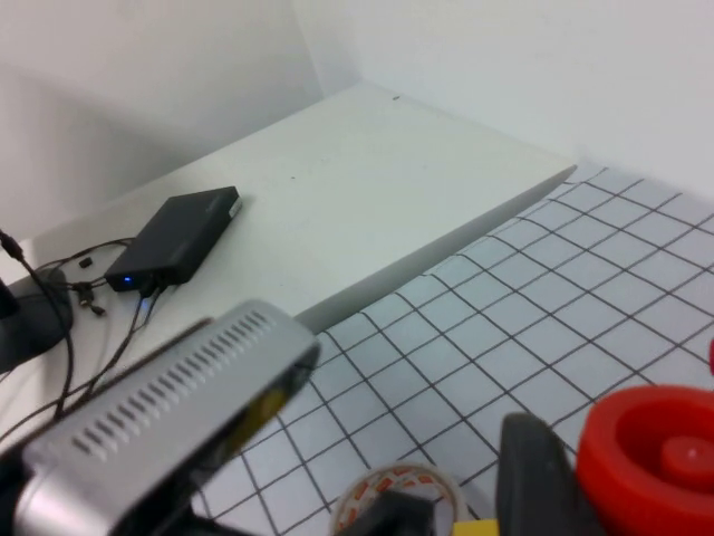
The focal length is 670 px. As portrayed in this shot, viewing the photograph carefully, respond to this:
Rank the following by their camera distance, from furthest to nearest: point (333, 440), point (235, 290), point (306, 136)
1. point (306, 136)
2. point (235, 290)
3. point (333, 440)

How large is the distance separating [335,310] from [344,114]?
525mm

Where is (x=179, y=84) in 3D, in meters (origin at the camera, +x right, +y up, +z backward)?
(-0.325, 0.371, -1.306)

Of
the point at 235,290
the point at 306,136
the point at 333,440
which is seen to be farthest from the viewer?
the point at 306,136

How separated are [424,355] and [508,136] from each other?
1.401 feet

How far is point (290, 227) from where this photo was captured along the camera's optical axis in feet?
2.909

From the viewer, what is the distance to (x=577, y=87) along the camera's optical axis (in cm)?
74.1

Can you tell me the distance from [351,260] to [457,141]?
0.278 meters

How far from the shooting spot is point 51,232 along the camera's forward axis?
1.134 m

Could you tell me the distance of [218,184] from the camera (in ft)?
3.559

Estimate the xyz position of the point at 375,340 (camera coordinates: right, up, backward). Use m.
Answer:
(0.026, -0.060, -0.638)

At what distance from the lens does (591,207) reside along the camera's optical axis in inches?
27.49

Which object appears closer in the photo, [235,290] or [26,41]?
[235,290]

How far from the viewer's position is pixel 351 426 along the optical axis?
1.831 feet

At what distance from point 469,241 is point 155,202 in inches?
21.98

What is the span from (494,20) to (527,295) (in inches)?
14.81

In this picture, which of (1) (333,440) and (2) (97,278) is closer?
(1) (333,440)

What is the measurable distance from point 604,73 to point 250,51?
838 mm

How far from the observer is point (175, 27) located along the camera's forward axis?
1.261 m

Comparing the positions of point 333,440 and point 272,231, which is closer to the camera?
point 333,440

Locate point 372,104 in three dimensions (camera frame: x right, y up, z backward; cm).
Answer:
(4.1, 29.6, -115.6)

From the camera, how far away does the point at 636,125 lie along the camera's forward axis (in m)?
0.691

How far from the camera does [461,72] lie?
93.8 centimetres
